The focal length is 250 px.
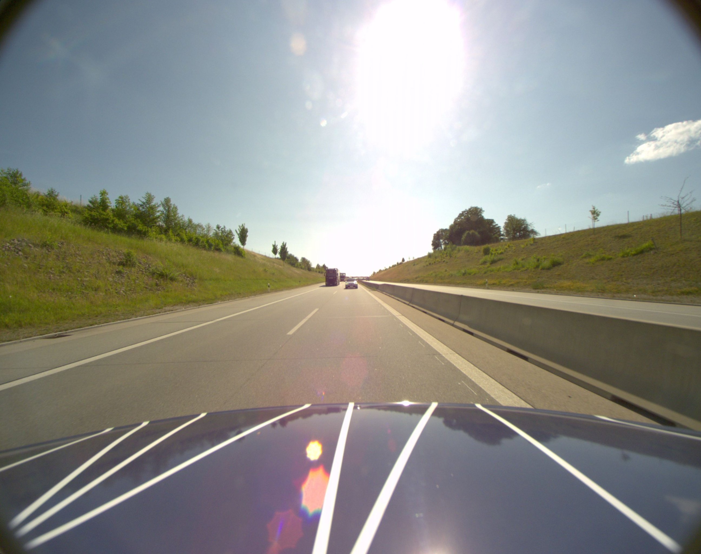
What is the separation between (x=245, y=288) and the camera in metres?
27.5

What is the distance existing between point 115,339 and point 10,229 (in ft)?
47.5

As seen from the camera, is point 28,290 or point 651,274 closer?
point 28,290

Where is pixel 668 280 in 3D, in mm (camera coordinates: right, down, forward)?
(20327, 28, 15777)

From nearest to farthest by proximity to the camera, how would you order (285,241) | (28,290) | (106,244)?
(28,290) → (106,244) → (285,241)

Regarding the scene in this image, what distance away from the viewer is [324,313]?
11981mm

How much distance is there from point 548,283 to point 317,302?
2268 centimetres

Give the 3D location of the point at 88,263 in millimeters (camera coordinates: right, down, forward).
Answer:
(-16435, -994, 15366)

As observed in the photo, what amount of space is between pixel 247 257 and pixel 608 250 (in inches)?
2106

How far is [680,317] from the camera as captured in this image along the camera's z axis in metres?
9.07

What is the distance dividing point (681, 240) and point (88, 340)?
36839mm

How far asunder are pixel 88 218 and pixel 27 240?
24.9 ft

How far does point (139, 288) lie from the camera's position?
15.2 meters

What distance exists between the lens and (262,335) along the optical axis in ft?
24.9

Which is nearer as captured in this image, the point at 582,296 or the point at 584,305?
the point at 584,305

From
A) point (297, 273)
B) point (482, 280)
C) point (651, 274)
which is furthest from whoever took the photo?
point (297, 273)

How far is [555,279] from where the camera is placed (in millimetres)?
24636

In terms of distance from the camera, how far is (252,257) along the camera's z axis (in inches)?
2155

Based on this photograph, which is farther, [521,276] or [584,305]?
[521,276]

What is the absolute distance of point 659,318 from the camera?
9.06 m

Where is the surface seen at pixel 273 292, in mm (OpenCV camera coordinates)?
(-9679, 1627, 30481)

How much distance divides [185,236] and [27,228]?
1782 centimetres

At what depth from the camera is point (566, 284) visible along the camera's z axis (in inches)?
859
